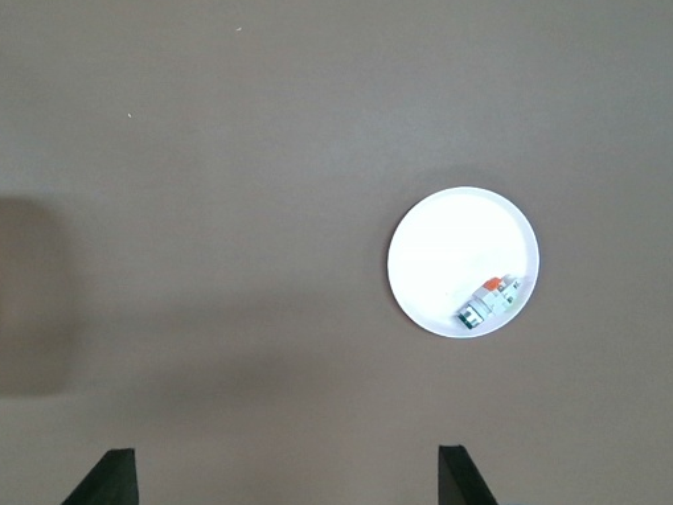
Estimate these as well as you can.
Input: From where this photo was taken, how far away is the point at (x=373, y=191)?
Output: ~0.633 meters
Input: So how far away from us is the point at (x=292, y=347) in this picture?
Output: ~0.646 meters
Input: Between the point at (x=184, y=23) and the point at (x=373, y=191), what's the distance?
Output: ~0.302 meters
